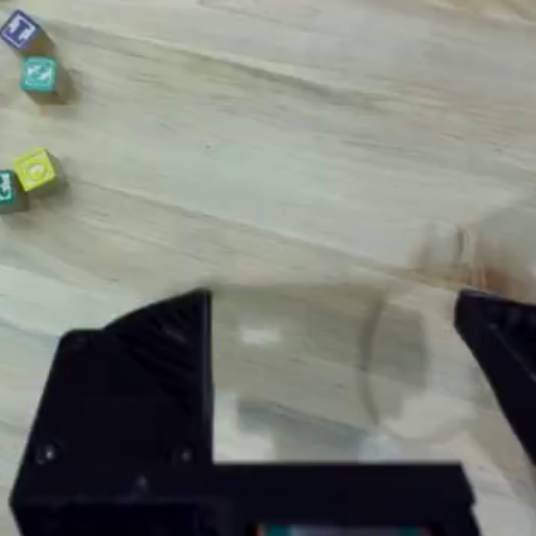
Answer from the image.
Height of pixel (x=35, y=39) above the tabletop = 1 inch
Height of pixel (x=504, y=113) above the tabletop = 0 inches
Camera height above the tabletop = 18 inches
